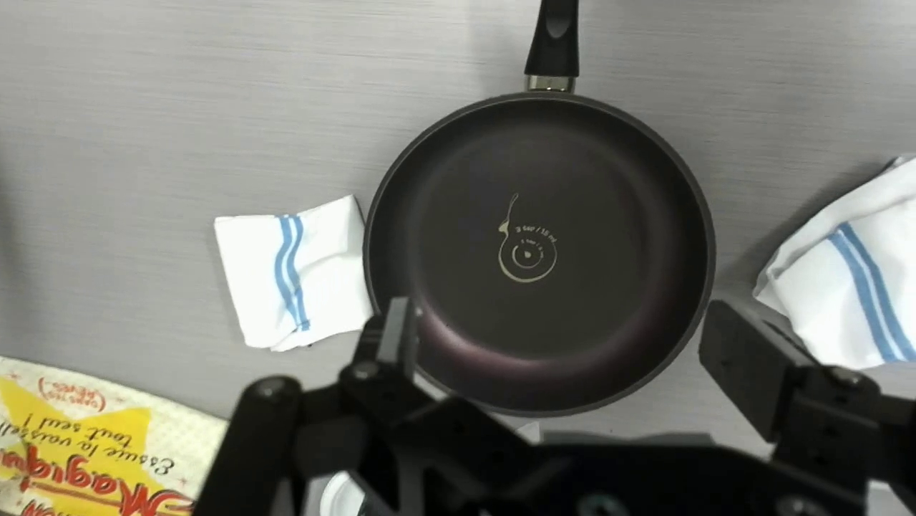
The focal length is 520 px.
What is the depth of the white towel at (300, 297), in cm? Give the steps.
Actual size ≈ 15.3 cm
Opposite edges: (287, 215), (308, 345)
Size in the image = √((308 - 287)² + (345 - 215)²) = 132 px
Depth = focal length · actual size / size in the image = 520 · 15.3 / 132 = 60.3 cm
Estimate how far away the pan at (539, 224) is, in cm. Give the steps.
Actual size ≈ 32.0 cm
Opposite edges: (449, 115), (633, 390)
Size in the image = √((633 - 449)² + (390 - 115)²) = 331 px
Depth = focal length · actual size / size in the image = 520 · 32.0 / 331 = 50.3 cm
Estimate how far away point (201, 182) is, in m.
0.576
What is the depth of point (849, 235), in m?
0.465
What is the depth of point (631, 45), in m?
0.462
